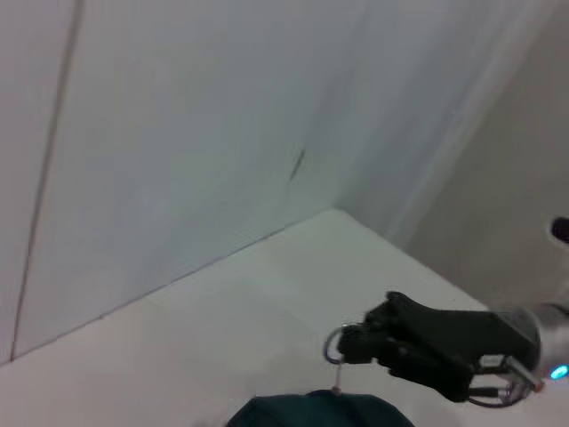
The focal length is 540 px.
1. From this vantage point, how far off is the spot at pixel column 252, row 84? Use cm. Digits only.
50.6
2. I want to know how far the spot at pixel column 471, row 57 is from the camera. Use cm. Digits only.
103.9
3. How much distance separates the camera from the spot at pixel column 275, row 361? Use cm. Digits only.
59.3
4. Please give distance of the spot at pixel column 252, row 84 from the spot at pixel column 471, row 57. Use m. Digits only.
0.684
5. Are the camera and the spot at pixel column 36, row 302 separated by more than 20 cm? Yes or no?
Yes
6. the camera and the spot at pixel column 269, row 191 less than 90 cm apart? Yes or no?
Yes
